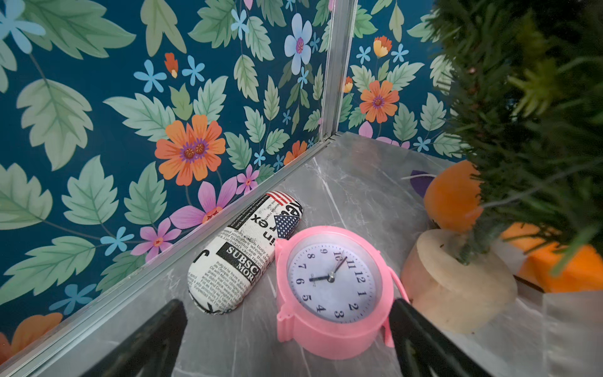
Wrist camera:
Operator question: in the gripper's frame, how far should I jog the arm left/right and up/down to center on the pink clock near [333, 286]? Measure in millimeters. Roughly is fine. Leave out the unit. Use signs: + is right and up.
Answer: [37, -65]
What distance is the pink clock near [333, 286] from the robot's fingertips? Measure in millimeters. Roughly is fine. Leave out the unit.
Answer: 100
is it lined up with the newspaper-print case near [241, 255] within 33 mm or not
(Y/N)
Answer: N
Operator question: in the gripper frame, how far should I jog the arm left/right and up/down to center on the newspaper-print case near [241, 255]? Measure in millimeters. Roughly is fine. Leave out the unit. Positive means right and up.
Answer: [-51, -63]
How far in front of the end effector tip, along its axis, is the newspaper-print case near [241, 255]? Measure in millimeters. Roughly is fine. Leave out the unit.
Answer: 100
